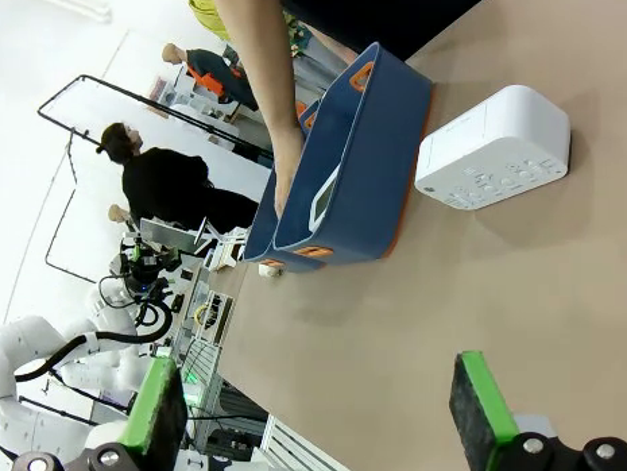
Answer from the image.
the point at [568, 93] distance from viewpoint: 0.36 meters
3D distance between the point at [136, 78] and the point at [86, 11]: 0.95 meters
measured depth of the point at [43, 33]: 4.31 meters
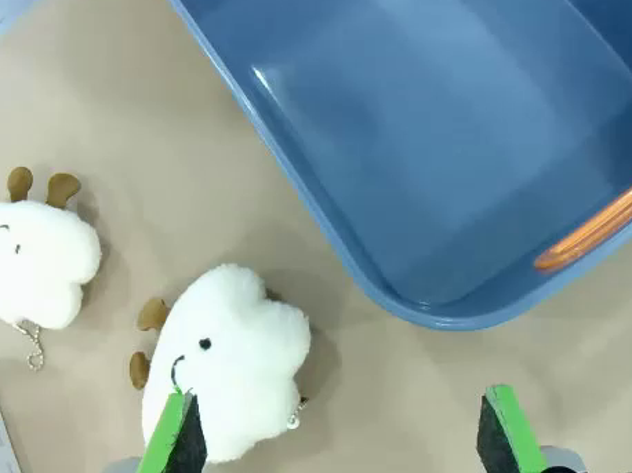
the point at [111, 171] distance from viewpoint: 0.28 meters
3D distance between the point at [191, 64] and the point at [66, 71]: 0.10 meters
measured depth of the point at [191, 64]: 0.28 meters
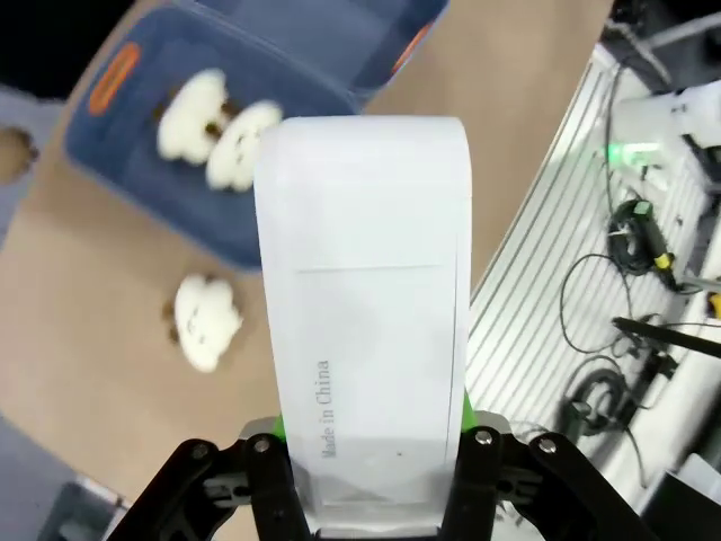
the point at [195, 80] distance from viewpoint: 0.39 meters
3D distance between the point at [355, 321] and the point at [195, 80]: 0.42 meters
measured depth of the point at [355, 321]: 0.09 meters
